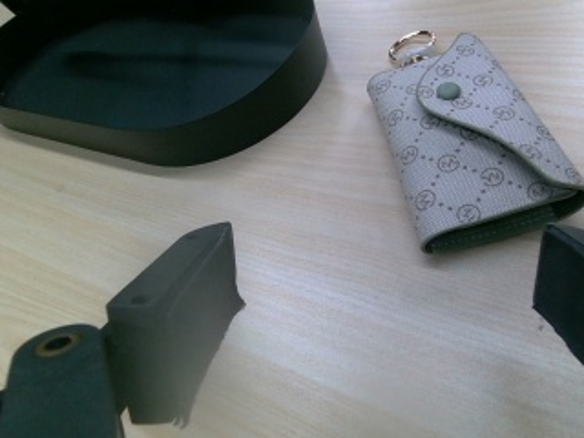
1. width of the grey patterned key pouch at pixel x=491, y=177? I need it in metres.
Just about 0.059 metres.
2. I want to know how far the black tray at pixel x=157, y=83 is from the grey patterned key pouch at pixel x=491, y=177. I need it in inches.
Somewhere around 9.5 inches.
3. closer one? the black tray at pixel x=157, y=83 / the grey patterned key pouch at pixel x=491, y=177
The nearer one is the grey patterned key pouch.
